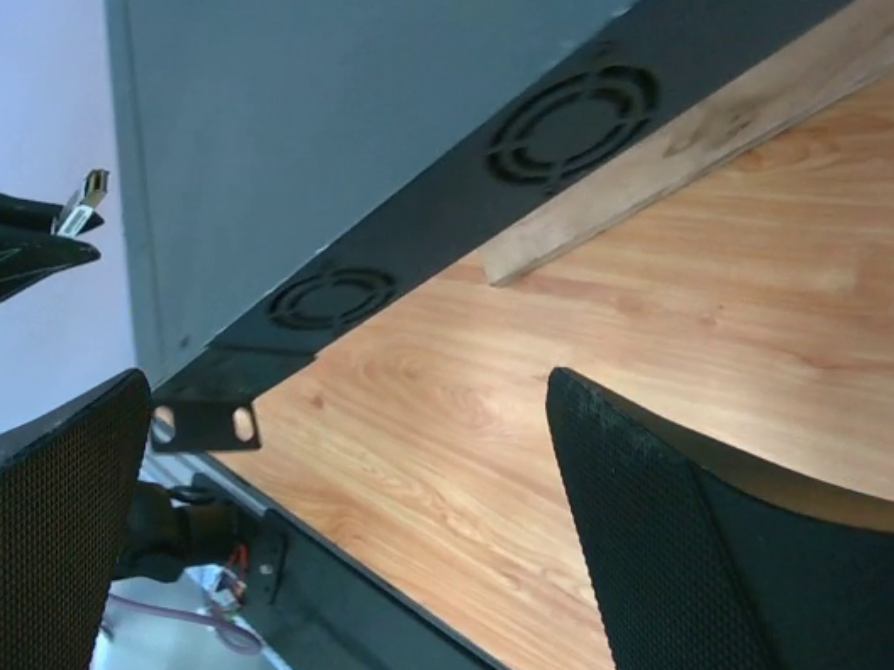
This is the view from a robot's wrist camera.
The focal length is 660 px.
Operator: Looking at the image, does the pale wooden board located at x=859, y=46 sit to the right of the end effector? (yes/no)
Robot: Yes.
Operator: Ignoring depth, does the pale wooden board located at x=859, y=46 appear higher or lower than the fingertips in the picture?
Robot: Higher.
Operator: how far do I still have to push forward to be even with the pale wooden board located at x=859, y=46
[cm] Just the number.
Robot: 23.6
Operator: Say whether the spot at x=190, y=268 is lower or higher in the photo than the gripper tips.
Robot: Higher.
